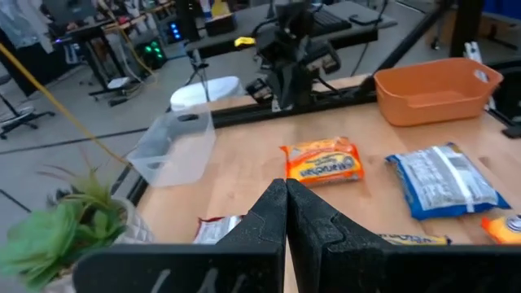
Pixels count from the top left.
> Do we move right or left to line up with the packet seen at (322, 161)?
right
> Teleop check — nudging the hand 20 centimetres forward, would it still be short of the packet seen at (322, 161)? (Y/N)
Y
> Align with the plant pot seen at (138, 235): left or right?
left
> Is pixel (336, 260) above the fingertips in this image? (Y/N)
N
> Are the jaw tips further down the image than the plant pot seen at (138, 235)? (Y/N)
N
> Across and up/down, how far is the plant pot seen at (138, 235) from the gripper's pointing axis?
left: 0.162 metres, down: 0.153 metres
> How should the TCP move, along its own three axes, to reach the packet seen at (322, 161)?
right: 0.094 metres, down: 0.123 metres, forward: 0.331 metres
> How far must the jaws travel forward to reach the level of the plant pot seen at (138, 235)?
about 0.168 metres
